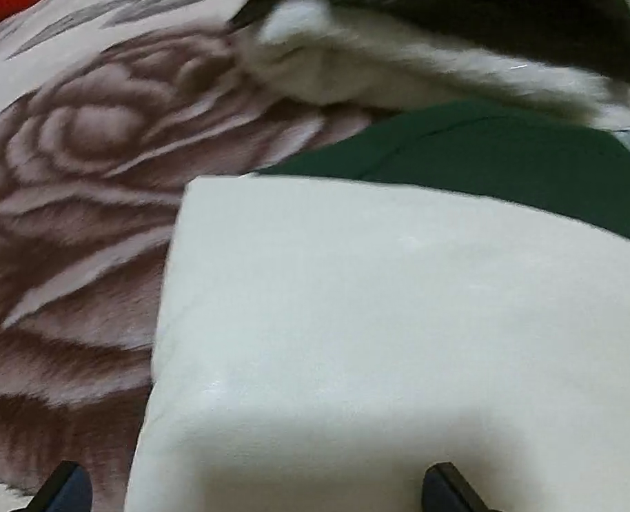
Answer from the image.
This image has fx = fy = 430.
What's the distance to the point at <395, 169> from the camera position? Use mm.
~194 millimeters
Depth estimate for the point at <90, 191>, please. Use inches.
~9.6 inches
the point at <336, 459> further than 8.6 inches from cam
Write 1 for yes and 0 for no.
0
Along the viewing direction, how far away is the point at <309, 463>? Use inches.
~4.5 inches
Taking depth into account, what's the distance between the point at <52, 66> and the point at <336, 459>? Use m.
~0.497 meters
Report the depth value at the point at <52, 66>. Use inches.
~15.1 inches
